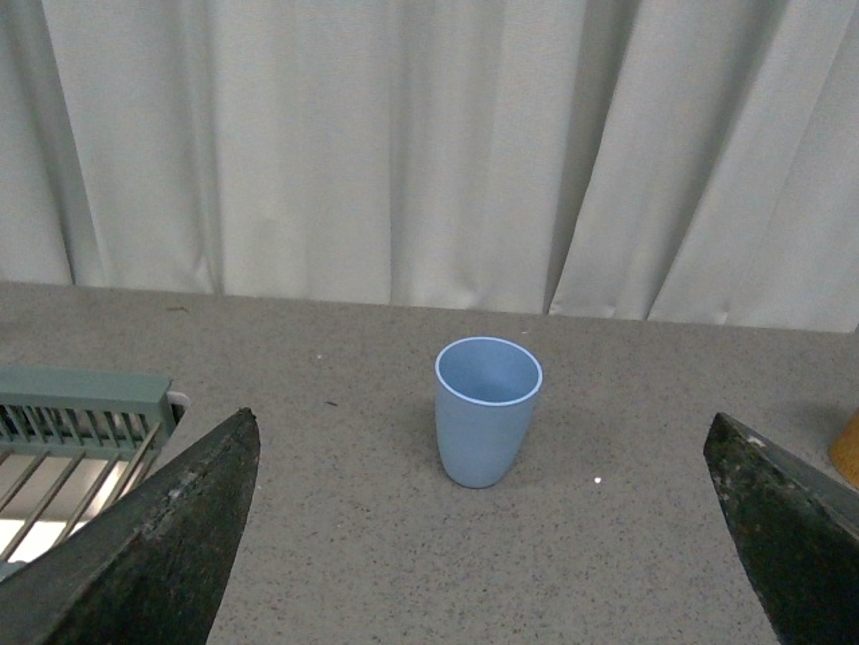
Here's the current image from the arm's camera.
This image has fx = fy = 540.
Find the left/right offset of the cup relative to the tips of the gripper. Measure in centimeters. Looks like 3.8 cm right.
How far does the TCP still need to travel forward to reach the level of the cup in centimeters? Around 28.3 cm forward.
